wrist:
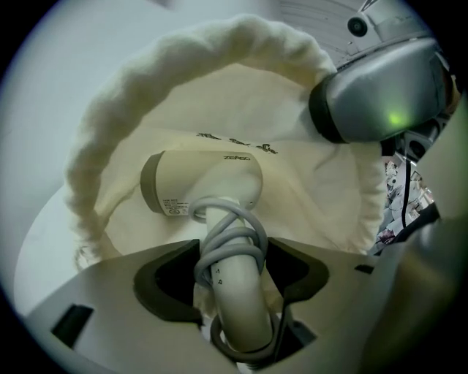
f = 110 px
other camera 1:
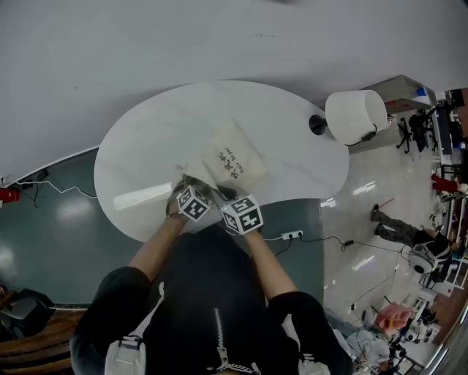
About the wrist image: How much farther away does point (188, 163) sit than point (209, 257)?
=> Point (188, 163) sits 0.9 in further back.
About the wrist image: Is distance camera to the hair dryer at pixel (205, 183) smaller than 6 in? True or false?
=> true
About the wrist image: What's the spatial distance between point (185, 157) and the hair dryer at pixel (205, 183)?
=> My estimate is 1.2 in.
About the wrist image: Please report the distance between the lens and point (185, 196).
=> That's 3.5 in.
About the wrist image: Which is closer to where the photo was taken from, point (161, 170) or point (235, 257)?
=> It looks like point (235, 257) is nearer.
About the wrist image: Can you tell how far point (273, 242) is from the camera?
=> Close to 3.0 in.
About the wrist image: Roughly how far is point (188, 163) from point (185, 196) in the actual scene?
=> The distance is about 1.1 in.
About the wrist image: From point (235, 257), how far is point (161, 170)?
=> Around 3.4 in, point to point.
